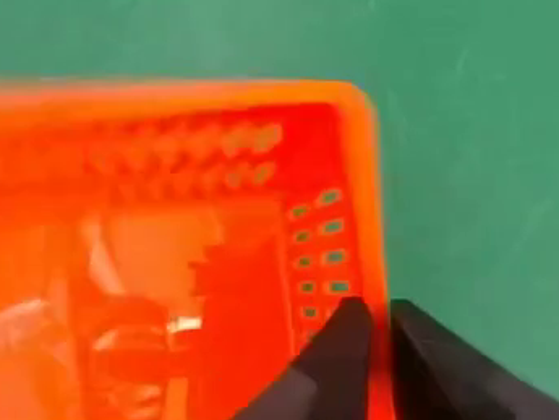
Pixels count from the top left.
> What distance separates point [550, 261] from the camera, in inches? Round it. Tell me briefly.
The z-distance from the camera to point [550, 261] is 7 inches.
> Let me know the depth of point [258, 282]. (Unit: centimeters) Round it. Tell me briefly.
In camera coordinates, point [258, 282] has a depth of 15 centimeters.
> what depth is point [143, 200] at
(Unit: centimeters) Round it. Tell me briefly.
From the lens, point [143, 200] is about 15 centimeters away.
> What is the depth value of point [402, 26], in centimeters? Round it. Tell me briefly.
Relative to the camera, point [402, 26] sits at a depth of 18 centimeters.
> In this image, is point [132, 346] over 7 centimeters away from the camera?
Yes.
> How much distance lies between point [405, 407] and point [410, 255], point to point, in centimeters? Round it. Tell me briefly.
The direct distance between point [405, 407] and point [410, 255] works out to 9 centimeters.
